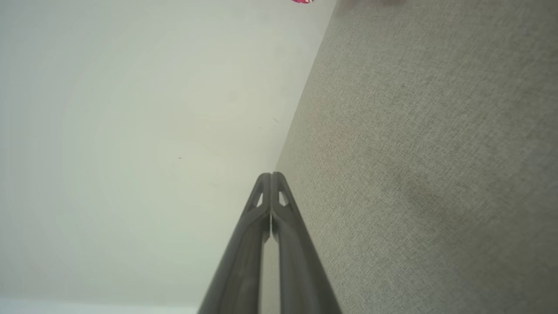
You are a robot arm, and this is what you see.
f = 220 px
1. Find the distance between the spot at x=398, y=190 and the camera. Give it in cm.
15.7
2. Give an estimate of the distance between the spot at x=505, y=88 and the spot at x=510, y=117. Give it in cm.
1.7
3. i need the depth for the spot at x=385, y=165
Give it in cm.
17.4
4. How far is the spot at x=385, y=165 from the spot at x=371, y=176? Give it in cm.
1.7
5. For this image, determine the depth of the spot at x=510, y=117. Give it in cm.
10.5
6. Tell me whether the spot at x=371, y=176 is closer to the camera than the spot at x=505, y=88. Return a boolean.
False
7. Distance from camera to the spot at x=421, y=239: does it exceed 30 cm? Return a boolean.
False
